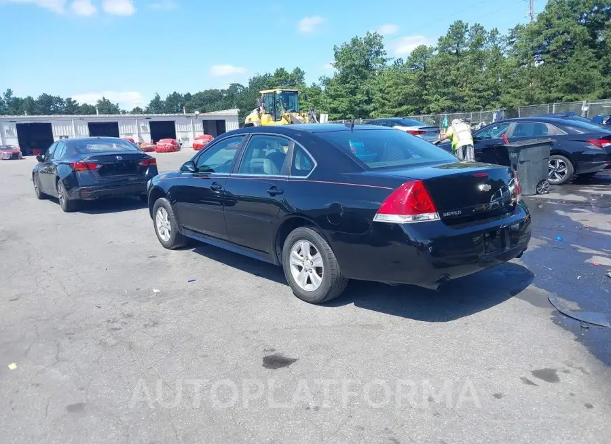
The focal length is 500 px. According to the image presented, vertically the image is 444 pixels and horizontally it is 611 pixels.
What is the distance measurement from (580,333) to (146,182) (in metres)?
8.94

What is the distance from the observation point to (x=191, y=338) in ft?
14.0

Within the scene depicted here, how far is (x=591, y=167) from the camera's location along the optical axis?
11.1 meters

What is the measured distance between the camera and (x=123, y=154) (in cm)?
1052

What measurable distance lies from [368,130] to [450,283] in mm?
1878

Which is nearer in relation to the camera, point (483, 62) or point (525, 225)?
point (525, 225)

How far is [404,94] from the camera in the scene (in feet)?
168

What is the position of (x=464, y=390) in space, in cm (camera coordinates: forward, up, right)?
(328, -110, 104)

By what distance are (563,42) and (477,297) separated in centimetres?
4846

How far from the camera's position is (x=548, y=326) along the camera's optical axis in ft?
13.8

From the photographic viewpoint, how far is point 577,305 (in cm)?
461

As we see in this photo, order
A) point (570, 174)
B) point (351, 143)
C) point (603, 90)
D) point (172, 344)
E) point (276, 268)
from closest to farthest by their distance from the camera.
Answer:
point (172, 344) → point (351, 143) → point (276, 268) → point (570, 174) → point (603, 90)

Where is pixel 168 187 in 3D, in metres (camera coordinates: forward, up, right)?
(6.93, 0.47, -1.90)

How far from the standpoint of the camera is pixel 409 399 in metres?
3.21

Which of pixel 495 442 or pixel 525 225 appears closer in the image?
pixel 495 442

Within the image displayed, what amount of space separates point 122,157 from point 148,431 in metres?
8.40

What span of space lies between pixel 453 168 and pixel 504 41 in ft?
227

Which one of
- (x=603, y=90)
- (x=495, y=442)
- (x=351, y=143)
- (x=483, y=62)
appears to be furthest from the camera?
(x=483, y=62)

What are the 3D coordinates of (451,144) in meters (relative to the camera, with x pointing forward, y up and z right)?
(11.53, 1.77, 3.37)

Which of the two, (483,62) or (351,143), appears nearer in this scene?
(351,143)

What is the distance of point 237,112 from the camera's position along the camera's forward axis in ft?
237

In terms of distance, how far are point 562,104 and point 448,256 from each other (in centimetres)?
3145

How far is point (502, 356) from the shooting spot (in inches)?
146
